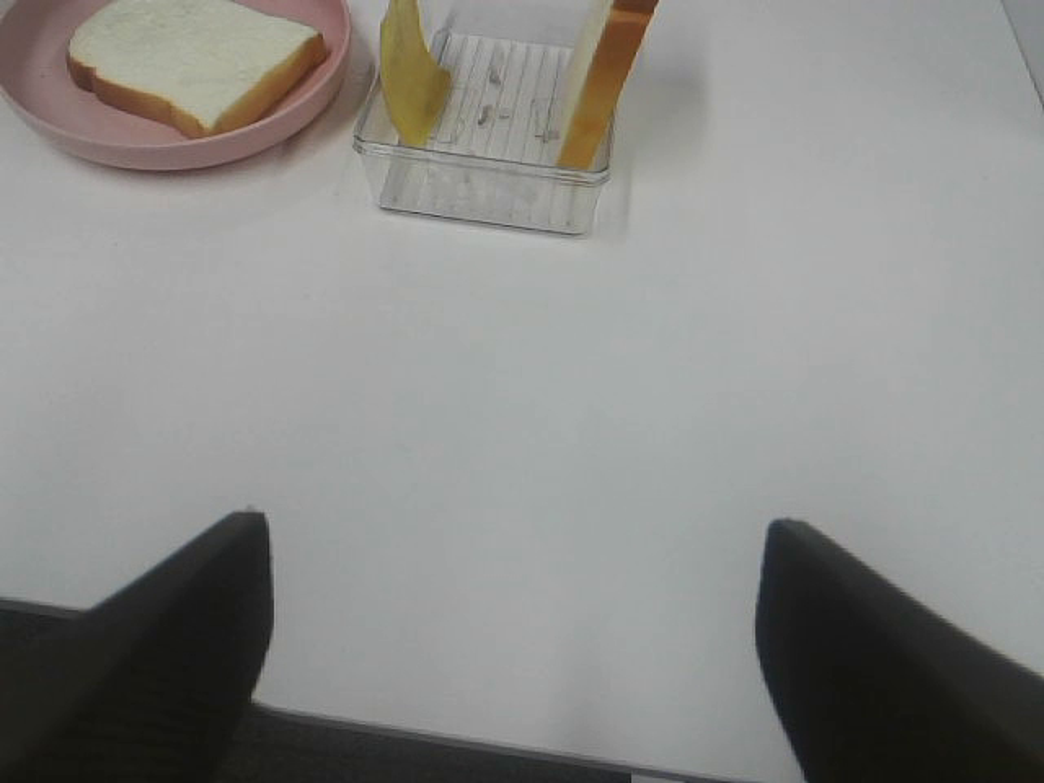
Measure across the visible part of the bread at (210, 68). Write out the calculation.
Real span: about 13.5 cm
Endpoints: (69, 68), (310, 68)
Span in pixels = 310 - 69 = 241 px
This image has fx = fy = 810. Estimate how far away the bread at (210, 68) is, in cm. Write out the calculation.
Distance from the camera = focal length * real span / span in pixels = 810 * 13.5 / 241 = 45.4 cm
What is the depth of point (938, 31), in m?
0.565
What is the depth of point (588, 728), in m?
0.305
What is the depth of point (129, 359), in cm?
38.8
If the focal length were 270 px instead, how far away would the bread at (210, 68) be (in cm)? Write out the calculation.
Distance from the camera = focal length * real span / span in pixels = 270 * 13.5 / 241 = 15.1 cm
